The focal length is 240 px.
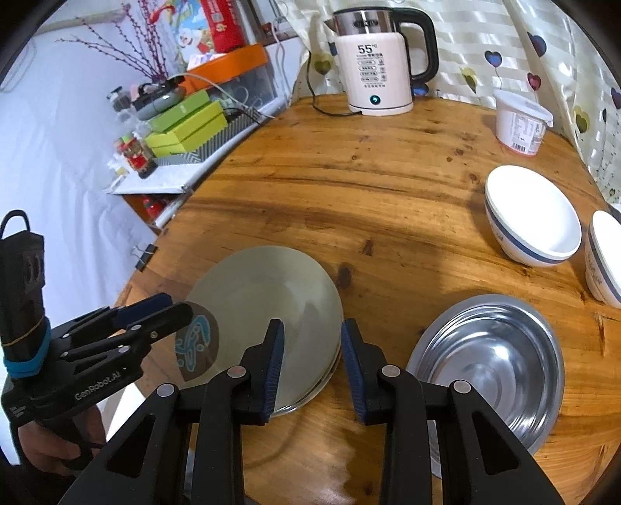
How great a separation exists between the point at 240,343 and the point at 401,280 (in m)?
0.15

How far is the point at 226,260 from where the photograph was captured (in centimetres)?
22.3

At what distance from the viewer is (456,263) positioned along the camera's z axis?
0.19m

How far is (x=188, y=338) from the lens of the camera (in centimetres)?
18.7

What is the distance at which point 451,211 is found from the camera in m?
0.23

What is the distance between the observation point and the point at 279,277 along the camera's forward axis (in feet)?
0.67

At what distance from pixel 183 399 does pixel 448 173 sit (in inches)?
13.46

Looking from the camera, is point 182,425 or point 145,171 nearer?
point 182,425

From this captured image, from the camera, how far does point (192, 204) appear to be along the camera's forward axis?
375mm

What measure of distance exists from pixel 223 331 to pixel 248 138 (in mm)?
446

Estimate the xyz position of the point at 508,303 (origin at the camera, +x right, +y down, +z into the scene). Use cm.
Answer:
(14.0, 2.8, 12.4)

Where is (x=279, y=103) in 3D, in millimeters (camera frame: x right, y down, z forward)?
(-96, -505, 626)

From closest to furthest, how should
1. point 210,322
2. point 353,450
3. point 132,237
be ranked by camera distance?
point 353,450
point 210,322
point 132,237

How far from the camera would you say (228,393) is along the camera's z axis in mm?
65

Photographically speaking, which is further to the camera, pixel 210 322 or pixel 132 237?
pixel 132 237

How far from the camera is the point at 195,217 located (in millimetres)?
348

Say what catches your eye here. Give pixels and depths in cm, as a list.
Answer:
- steel bowl [489, 369]: 13.3 cm

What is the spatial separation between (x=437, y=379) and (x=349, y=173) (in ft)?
0.87
